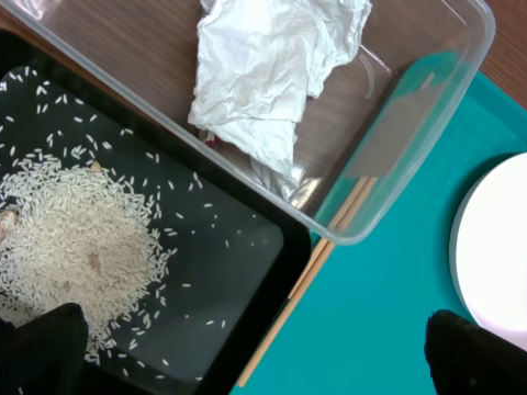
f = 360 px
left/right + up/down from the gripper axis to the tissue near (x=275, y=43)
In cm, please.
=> Slide 1.1 cm right and 6.0 cm up.
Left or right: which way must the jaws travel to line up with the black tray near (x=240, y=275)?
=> Pretty sure it's left.
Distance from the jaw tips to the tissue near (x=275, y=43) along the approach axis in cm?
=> 20.2 cm or so.
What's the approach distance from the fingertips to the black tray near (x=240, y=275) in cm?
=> Roughly 16.2 cm.
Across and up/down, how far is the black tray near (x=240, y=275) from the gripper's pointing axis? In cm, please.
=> The gripper should go 1.5 cm left and 11.3 cm down.
